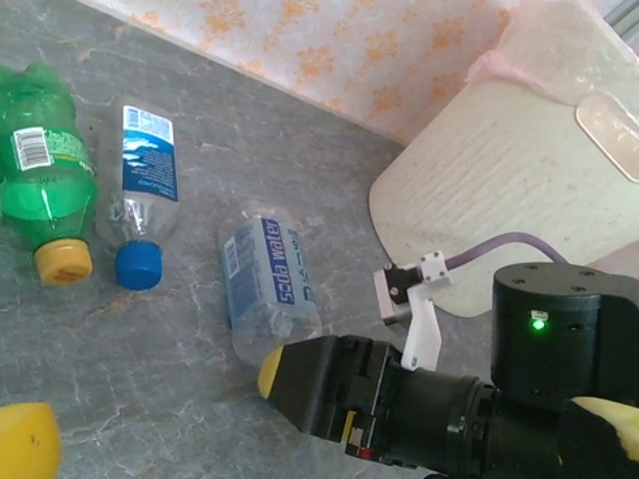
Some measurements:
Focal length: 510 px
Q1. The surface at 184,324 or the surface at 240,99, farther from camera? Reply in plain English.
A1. My answer is the surface at 240,99.

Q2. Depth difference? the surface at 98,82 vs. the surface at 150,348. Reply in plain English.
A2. 113 millimeters more distance.

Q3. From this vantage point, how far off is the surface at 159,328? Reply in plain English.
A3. Around 359 millimeters.

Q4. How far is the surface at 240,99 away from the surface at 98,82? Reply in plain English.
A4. It's about 172 millimeters.

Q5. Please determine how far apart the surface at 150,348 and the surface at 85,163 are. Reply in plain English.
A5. Estimated: 131 millimeters.

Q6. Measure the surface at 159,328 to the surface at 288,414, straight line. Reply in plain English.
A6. Looks like 116 millimeters.

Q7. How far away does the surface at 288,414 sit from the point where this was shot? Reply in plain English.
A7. It's 307 millimeters away.

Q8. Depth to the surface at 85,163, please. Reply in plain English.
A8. That's 327 millimeters.

